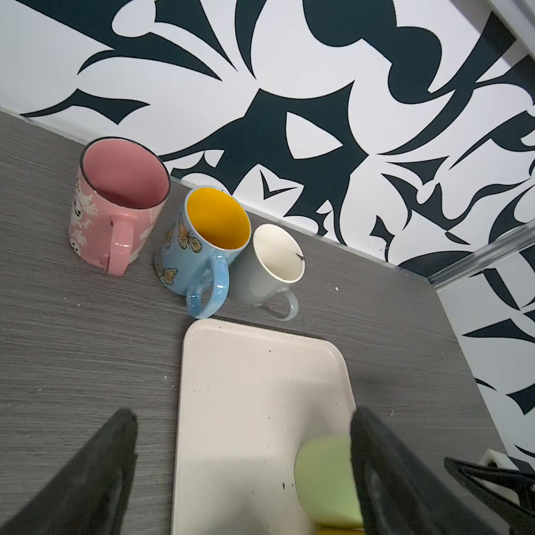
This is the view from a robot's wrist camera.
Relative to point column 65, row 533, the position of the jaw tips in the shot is higher.
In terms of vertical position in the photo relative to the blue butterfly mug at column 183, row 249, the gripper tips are further down.
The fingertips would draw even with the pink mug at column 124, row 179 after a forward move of 0.278 metres.
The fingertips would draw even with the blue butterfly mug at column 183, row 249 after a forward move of 0.236 metres.
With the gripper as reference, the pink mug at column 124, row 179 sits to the left.
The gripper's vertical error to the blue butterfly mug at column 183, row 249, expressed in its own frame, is 0.054 metres down.
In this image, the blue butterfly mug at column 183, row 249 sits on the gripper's left.
